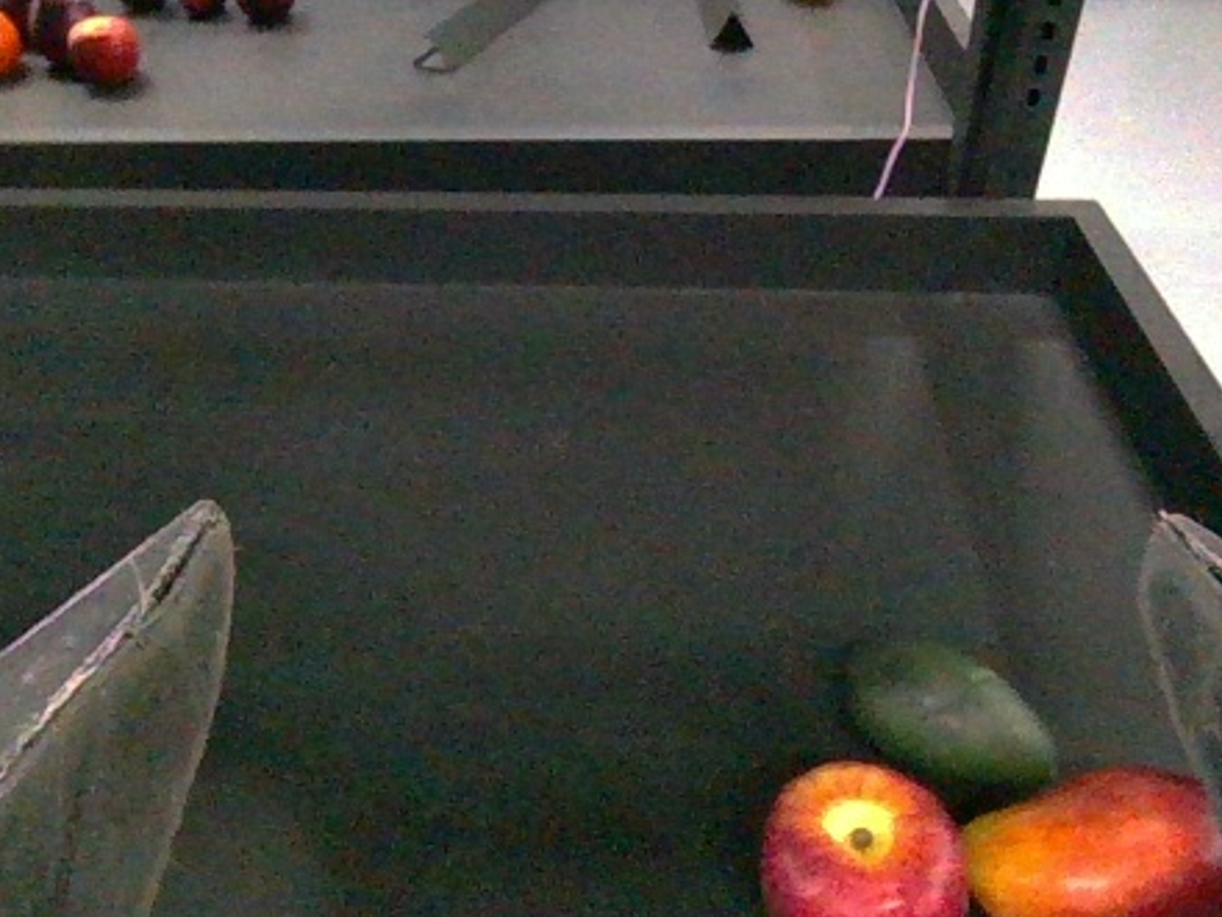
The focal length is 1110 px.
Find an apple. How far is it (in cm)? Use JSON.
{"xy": [862, 862], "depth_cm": 41.7}
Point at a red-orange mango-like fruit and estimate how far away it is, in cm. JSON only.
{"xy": [1103, 862], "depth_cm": 43.0}
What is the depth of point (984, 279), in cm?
83.9
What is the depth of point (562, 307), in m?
0.840
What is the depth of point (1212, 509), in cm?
60.1
